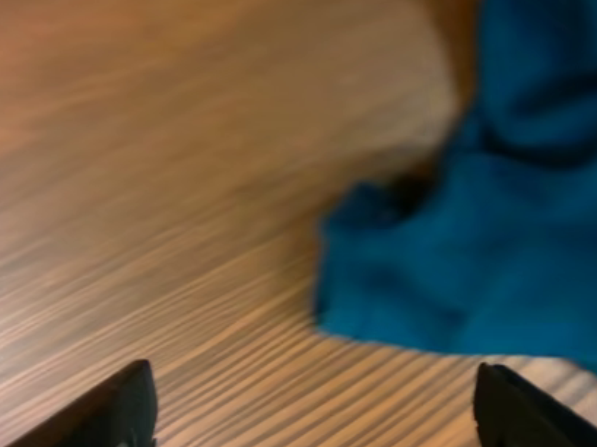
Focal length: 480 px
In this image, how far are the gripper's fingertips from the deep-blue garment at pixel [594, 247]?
about 18.8 centimetres

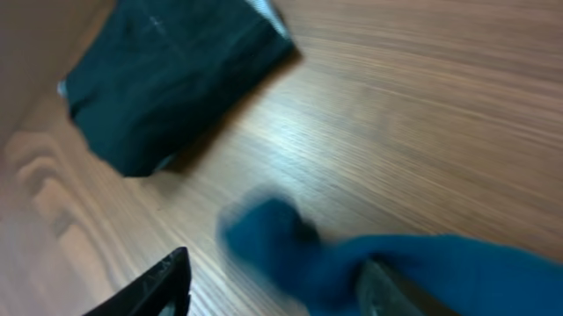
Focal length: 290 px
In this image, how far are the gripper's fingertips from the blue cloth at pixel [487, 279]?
about 17.9 centimetres

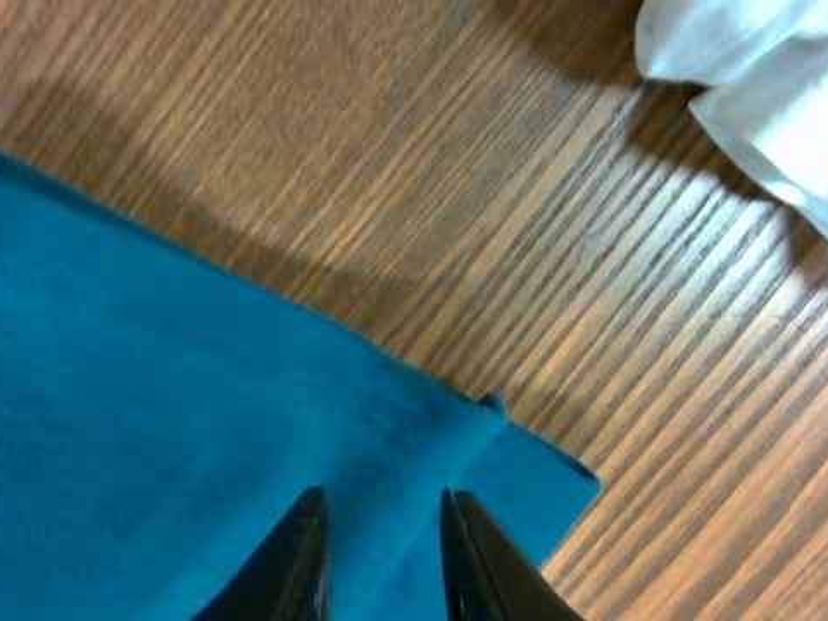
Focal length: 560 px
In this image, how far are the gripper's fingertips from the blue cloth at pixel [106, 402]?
about 9.0 centimetres

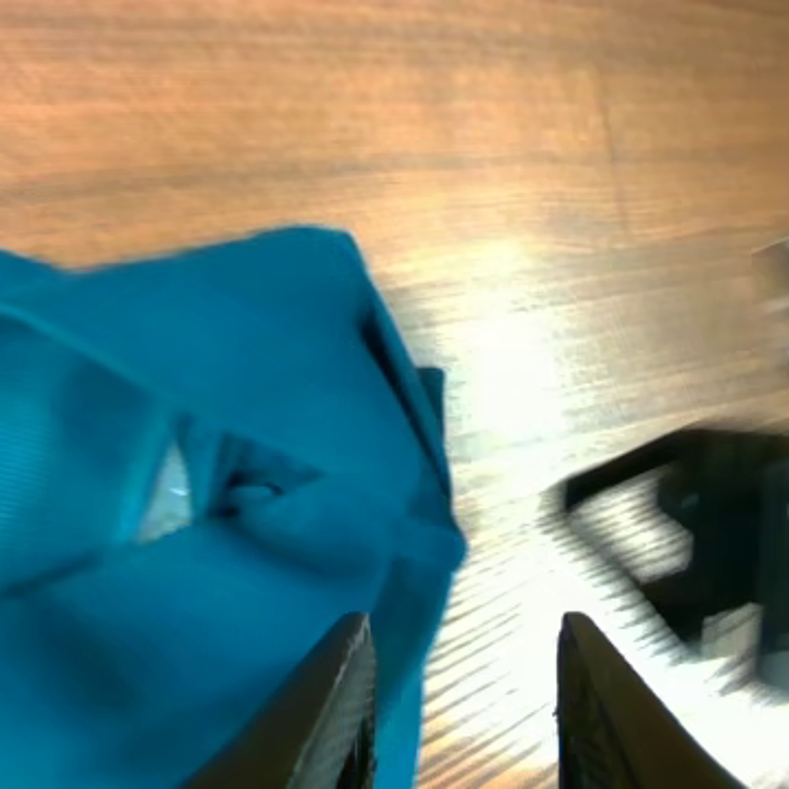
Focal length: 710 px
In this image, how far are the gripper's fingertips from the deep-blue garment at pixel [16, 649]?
about 20.8 centimetres

